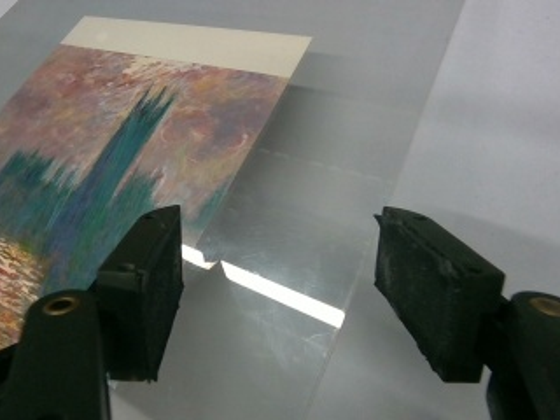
* **sheet pixel:** x=298, y=217
* **3D distance between point x=412, y=319 and point x=553, y=140 (m):** 0.096
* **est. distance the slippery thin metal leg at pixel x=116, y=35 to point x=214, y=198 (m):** No slippery thin metal leg visible
